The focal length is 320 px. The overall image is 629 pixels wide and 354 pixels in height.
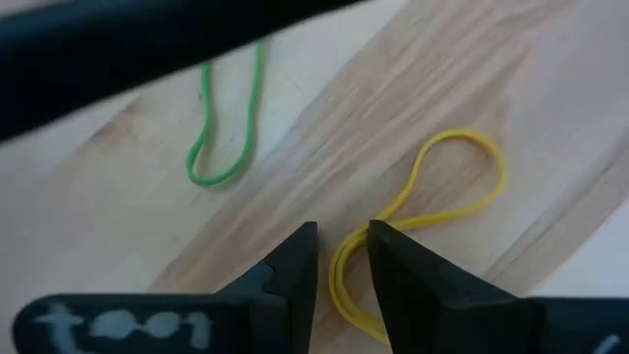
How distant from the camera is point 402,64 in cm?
11.7

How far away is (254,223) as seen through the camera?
111 millimetres

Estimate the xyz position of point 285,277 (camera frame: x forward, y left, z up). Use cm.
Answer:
(6.7, 0.7, -2.0)

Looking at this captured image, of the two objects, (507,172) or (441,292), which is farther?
(507,172)

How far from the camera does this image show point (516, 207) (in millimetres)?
109

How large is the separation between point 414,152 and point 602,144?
6.7cm

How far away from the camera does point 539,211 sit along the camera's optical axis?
0.11m

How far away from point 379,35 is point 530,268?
9.8 centimetres

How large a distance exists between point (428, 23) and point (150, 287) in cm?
13.8

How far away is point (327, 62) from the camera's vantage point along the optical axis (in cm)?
11.8

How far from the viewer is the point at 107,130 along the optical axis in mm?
116

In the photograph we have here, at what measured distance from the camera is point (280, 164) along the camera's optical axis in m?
0.11

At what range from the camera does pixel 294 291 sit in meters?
0.06

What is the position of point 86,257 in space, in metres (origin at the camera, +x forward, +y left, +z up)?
(0.110, 0.080, -0.027)

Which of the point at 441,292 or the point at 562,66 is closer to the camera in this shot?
the point at 441,292

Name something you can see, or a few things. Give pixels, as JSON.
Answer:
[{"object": "yellow rubber band", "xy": [432, 187]}, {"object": "green rubber band", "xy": [227, 129]}]

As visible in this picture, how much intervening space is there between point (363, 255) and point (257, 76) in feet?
0.24
